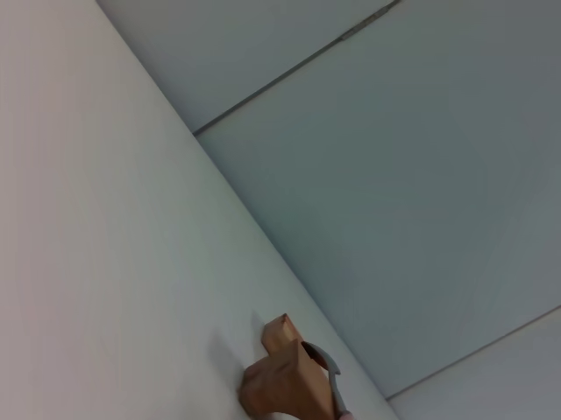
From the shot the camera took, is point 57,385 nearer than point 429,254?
Yes

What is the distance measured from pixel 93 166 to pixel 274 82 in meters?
0.28

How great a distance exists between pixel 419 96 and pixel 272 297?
238 millimetres

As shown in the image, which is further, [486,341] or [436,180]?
[486,341]

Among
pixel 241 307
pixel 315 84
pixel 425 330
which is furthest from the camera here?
pixel 425 330

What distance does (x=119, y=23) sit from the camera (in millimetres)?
449

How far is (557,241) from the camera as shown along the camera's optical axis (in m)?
0.58

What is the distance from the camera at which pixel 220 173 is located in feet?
1.64

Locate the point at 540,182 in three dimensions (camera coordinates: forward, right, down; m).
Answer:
(0.544, 0.268, -0.030)

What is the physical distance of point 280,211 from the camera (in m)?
0.54

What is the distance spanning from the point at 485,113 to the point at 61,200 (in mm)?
431

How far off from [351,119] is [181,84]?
157 millimetres

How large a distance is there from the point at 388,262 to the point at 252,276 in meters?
0.24

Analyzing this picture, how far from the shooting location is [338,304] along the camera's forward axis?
589 mm

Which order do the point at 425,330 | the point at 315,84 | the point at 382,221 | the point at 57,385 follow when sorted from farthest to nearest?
1. the point at 425,330
2. the point at 382,221
3. the point at 315,84
4. the point at 57,385

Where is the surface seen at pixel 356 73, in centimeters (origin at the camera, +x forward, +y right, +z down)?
(48.1, 7.3, -12.5)

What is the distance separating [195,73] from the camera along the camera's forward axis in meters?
0.47

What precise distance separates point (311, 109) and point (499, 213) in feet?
0.75

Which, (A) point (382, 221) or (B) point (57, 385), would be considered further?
(A) point (382, 221)

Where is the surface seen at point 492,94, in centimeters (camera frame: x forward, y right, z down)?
(49.9, 20.1, -11.0)

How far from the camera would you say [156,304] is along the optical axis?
0.667 feet

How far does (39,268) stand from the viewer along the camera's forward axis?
148 mm

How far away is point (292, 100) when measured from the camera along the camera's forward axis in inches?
19.14
